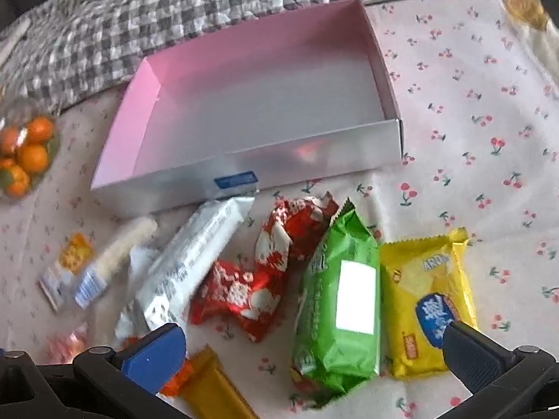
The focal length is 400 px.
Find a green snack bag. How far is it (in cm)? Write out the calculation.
Pixel: (341, 304)
Edge pixels: (299, 301), (379, 305)
Size in the image = √((379 − 299)² + (305 − 301)²) = 80 px
Real size ≈ 4.3 cm
Depth = focal length × real size ÷ size in the image = 400 × 4.3 ÷ 80 = 21.5 cm
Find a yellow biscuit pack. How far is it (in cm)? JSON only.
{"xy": [426, 294], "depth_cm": 22.3}
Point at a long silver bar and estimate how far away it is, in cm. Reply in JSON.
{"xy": [193, 267], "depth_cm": 25.3}
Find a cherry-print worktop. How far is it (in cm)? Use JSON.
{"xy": [500, 129], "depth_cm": 28.8}
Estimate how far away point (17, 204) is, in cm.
41.7
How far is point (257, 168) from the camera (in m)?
0.281
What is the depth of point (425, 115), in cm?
31.1
